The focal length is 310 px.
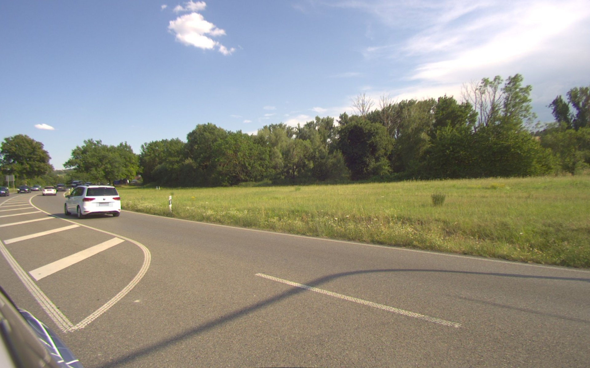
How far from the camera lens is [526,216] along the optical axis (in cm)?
835

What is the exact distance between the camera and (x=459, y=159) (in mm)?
41405

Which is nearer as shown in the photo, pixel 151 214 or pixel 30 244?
pixel 30 244

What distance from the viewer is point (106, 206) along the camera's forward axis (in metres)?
14.0

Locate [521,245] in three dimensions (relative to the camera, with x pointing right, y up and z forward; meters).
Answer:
(5.28, -1.39, 7.00)

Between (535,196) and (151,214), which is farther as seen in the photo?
(151,214)

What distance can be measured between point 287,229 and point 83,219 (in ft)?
36.2

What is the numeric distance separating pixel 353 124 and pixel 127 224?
2016 inches

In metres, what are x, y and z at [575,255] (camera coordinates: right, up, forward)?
(5.44, -1.35, 5.86)

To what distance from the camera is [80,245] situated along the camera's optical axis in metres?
8.13

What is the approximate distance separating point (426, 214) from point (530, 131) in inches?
1612

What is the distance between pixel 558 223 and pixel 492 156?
124ft

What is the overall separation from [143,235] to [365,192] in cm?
1229

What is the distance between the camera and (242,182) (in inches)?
2999

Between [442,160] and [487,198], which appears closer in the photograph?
[487,198]

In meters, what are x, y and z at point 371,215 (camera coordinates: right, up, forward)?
(2.70, -1.05, 10.21)

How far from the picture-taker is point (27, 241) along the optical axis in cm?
872

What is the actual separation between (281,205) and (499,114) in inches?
1662

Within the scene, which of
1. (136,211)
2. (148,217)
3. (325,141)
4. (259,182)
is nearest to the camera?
(148,217)

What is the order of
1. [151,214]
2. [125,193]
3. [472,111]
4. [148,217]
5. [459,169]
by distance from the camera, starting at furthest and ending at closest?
[472,111]
[459,169]
[151,214]
[148,217]
[125,193]

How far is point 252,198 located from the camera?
1983cm

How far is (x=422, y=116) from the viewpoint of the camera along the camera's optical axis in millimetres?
51047

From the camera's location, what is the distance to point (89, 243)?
844 cm
